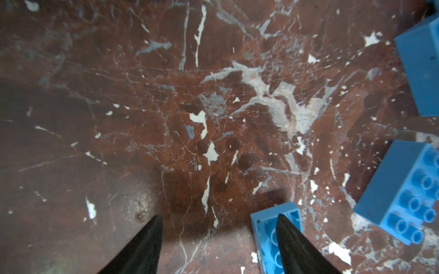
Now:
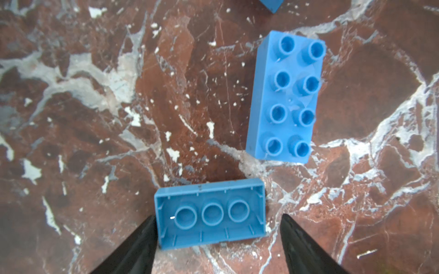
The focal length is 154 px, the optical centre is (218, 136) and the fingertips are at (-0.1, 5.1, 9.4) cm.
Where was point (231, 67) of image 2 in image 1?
[378, 141]
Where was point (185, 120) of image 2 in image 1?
[332, 164]
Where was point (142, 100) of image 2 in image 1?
[312, 136]
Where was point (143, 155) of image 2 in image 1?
[293, 178]
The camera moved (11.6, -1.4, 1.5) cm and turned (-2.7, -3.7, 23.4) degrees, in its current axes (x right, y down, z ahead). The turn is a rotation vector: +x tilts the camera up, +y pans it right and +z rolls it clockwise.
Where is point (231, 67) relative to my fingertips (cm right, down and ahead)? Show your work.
Same point in image 1: (378, 141)
Lens distortion: small
With the camera's turn undone = (378, 141) rotated by (2.7, 3.7, -23.4) degrees = (388, 63)
Parallax in x = 388 - 231 = 157 px
Pixels from centre = 388 - 218 = 170 px
Depth = (focal length × move right - pixels from centre × move ahead) / parallax = (154 × 11.6 - 170 × 1.5) / 157 = (1786.4 - 255) / 157 = 1531.4 / 157 = 9.8 cm
Right of the camera ≈ 0.9 cm
Down from the camera ≈ -4.1 cm
From the fingertips = (right, down, depth) - fingertips = (0.9, -4.1, 9.8) - (-0.1, 5.1, 9.4) = (1.0, -9.2, 0.4) cm
Would the fingertips close on that exact spot? no
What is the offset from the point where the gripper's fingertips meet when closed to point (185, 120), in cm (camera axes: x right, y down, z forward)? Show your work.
Same point in image 1: (332, 164)
Lens distortion: small
With the camera's turn undone = (332, 164) rotated by (2.7, 3.7, -23.4) degrees = (348, 106)
Parallax in x = 348 - 185 = 163 px
Pixels from centre = 348 - 218 = 130 px
Depth = (focal length × move right - pixels from centre × move ahead) / parallax = (154 × 11.6 - 130 × 1.5) / 163 = (1786.4 - 195) / 163 = 1591.4 / 163 = 9.8 cm
Right of the camera = (x - centre x) × depth / focal length = (185 - 218) × 9.8 / 154 = -2.1 cm
Down from the camera = (y - centre y) × depth / focal length = (120 - 136) × 9.8 / 154 = -1.0 cm
From the fingertips = (right, down, depth) - fingertips = (-2.1, -1.0, 9.8) - (-0.1, 5.1, 9.4) = (-2.0, -6.1, 0.4) cm
Would the fingertips close on that exact spot? no
